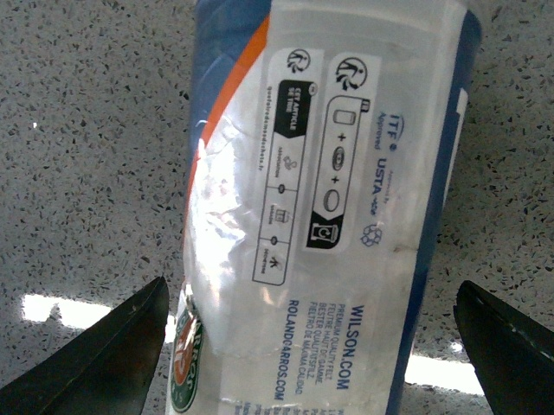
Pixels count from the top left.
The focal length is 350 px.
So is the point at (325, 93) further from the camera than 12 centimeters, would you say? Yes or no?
no
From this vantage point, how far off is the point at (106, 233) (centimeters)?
~15.4 centimeters
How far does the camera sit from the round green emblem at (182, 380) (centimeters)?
~8.5 centimeters
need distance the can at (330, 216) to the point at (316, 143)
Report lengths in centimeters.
~1.5 centimeters
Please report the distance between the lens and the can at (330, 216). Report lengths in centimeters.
~6.9 centimeters
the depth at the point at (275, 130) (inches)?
~2.7 inches
